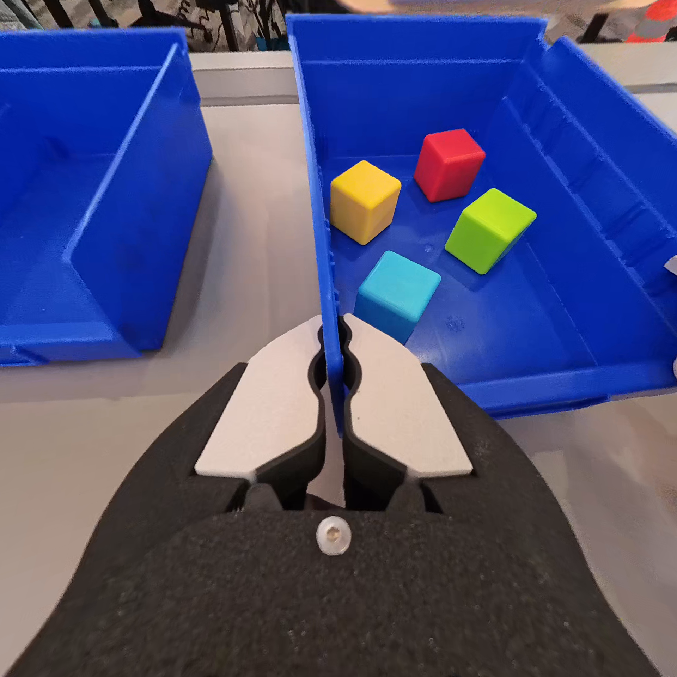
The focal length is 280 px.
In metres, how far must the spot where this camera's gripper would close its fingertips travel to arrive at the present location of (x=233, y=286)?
0.143

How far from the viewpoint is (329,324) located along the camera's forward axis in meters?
0.108

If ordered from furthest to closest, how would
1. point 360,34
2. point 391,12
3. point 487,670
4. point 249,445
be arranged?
point 391,12, point 360,34, point 249,445, point 487,670

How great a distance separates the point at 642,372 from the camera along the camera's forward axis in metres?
0.147

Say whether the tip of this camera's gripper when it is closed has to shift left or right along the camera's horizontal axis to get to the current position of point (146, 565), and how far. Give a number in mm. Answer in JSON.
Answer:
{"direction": "left", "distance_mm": 30}

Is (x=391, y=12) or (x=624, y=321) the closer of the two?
(x=624, y=321)

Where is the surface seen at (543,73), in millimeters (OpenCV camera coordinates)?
(165, -214, 229)

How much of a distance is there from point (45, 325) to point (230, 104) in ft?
1.288

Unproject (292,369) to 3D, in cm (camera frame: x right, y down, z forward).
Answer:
(-1.5, 1.0, 9.2)

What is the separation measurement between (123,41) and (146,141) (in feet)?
0.521

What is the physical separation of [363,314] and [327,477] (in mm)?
107

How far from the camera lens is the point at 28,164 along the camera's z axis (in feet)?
1.000

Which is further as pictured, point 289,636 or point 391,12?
point 391,12

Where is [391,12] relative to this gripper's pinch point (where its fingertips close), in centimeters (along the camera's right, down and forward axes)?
(4.8, -27.9, 10.8)

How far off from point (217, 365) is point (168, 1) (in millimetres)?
3547

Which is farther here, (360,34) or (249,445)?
(360,34)

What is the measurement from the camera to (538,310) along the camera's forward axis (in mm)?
225

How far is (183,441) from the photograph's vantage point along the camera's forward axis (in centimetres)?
6.9

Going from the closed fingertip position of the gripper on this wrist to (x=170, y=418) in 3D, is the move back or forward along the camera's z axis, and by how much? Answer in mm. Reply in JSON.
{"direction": "forward", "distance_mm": 52}

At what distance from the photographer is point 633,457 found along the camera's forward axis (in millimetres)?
183

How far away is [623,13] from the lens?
8.084ft

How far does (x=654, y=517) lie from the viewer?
16.8cm

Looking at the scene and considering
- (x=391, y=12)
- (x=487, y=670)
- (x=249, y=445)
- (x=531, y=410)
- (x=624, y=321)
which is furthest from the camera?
(x=391, y=12)

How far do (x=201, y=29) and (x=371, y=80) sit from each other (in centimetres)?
306.5

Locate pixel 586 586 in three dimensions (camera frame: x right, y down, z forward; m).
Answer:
(0.041, 0.041, 0.047)

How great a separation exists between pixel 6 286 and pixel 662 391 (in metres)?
0.471

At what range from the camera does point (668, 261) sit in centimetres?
15.4
